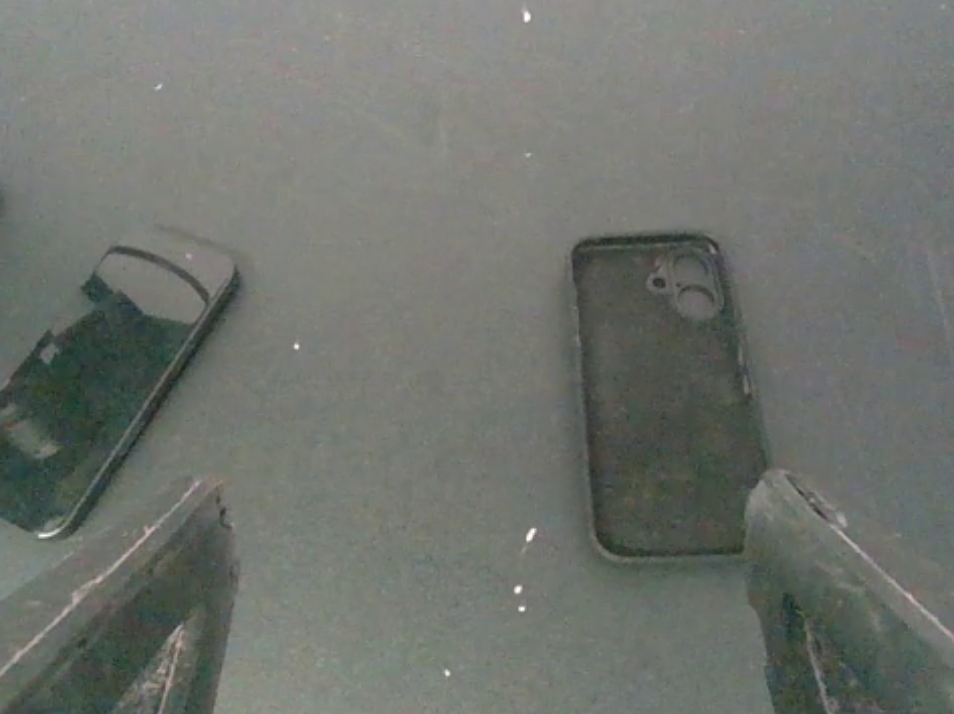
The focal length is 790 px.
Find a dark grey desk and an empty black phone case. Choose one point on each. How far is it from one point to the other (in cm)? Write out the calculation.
Dark grey desk: at (436, 57), depth ≈ 47.2 cm
Empty black phone case: at (662, 396), depth ≈ 34.0 cm
Offset in the image plane ≈ 20.4 cm
Depth offset = 47.2 - 34.0 = 13.2 cm
Straight-line distance = √(offset in the image plane² + depth offset²) = √(20.4² + 13.2²) = 24.3 cm
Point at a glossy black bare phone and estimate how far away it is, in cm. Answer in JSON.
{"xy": [93, 384], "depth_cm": 36.3}
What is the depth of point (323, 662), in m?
0.292
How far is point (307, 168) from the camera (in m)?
0.429
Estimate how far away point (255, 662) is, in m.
0.293
